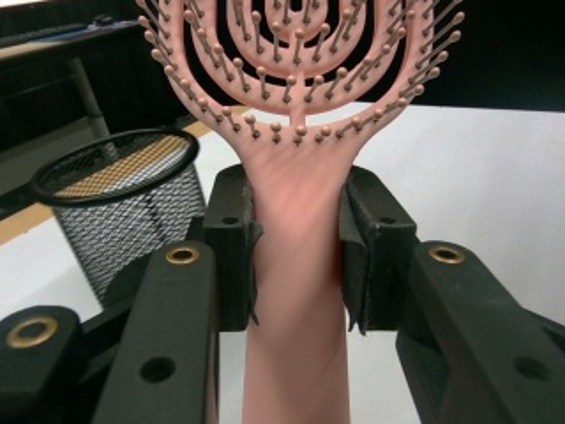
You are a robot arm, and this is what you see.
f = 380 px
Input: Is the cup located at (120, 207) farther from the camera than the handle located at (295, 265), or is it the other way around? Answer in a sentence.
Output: In this photo, of the cup located at (120, 207) and the handle located at (295, 265), the more distant one is the cup.
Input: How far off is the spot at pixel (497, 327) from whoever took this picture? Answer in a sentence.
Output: The camera is separated from the spot at pixel (497, 327) by 2.2 inches.
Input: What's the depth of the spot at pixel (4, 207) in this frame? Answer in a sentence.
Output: From the viewpoint of this photo, the spot at pixel (4, 207) is 62.5 inches away.
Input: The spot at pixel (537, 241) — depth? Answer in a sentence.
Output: The depth of the spot at pixel (537, 241) is 10.2 inches.
